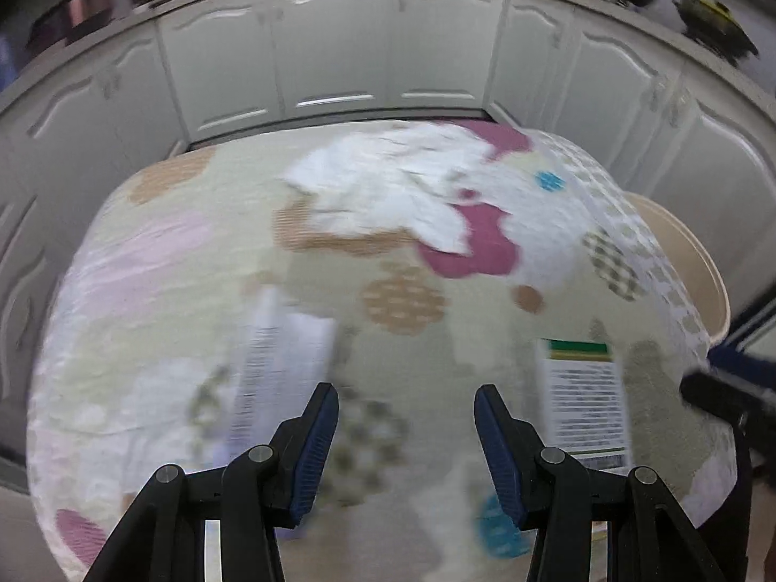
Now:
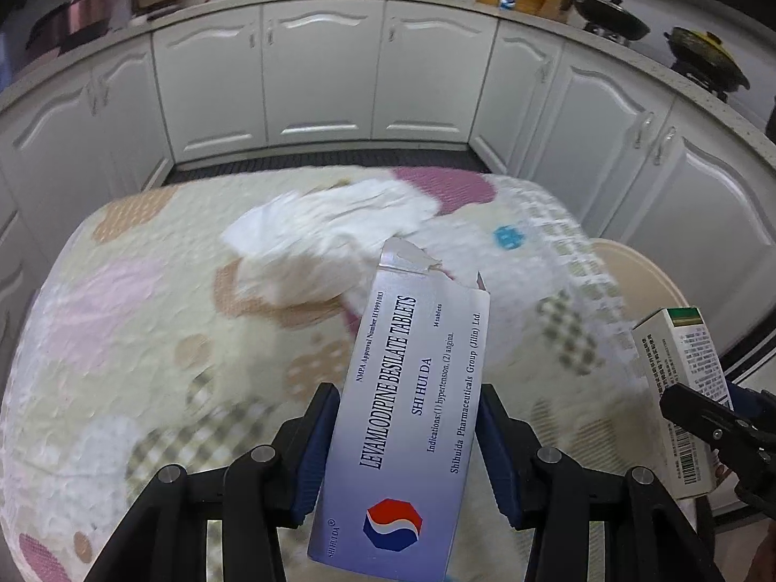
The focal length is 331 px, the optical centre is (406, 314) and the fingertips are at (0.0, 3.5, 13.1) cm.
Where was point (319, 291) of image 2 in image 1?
[389, 222]
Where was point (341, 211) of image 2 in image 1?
[401, 150]
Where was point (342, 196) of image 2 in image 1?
[402, 137]
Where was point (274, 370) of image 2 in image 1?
[350, 296]
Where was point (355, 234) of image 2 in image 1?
[416, 171]
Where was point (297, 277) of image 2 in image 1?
[366, 209]
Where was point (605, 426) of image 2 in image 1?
[652, 346]
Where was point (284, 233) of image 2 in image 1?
[351, 168]
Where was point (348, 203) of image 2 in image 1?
[408, 143]
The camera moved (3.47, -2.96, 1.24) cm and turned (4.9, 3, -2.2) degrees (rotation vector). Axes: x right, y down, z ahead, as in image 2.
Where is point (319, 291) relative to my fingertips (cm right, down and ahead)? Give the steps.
Match in image 1: (389, 222)
Lens distortion: small
Without the rotation = (389, 222) rotated by (-4.9, -3, 2.2) degrees = (375, 251)
Disparity in x = 375 − 319 = 56 px
Pixels from centre = 375 − 406 = -31 px
Depth = (focal length × move right − pixels from centre × move ahead) ÷ disparity = (331 × 3.47 − (-31) × 1.24) ÷ 56 = (1148.57 − (-38.44)) ÷ 56 = 1187.01 ÷ 56 = 21.2 cm
Right of the camera = (x − centre x) × depth ÷ focal length = (319 − 406) × 21.2 ÷ 331 = -5.6 cm
Down from the camera = (y − centre y) × depth ÷ focal length = (291 − 314) × 21.2 ÷ 331 = -1.5 cm
Offset = (right, down, depth) − fingertips = (-5.6, -1.5, 21.2) − (0.0, 3.5, 13.1) = (-5.6, -5.0, 8.1) cm
Is that point where the fingertips would close? no
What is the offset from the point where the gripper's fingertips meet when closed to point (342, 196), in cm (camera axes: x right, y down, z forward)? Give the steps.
Match in image 1: (402, 137)
Lens distortion: too large to triangulate
Depth ≈ 21.8 cm
Right of the camera ≈ -4.4 cm
Down from the camera ≈ -8.3 cm
Offset = (right, down, depth) − fingertips = (-4.4, -8.3, 21.8) − (0.0, 3.5, 13.1) = (-4.4, -11.8, 8.7) cm
Is that point where the fingertips would close? no
